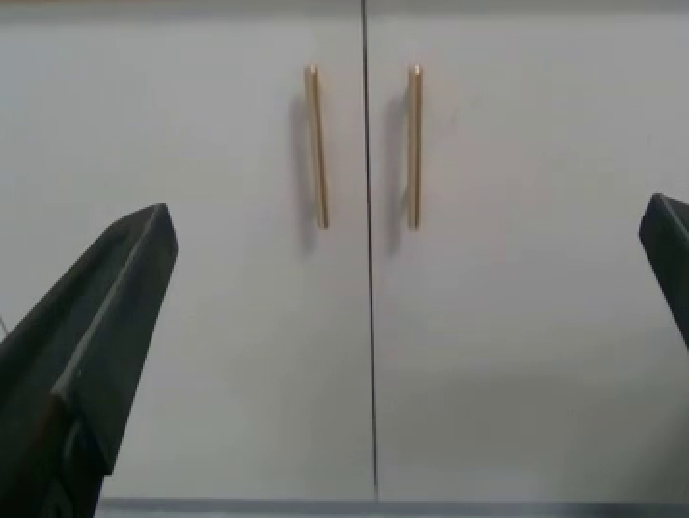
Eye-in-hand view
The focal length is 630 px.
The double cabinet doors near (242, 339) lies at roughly 65.5 cm from the camera.
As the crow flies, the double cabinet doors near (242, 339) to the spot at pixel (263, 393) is 8.2 cm.
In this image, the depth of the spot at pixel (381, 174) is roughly 53.3 cm.
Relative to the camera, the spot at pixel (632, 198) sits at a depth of 53.4 cm.
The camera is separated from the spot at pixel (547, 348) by 64.3 cm.
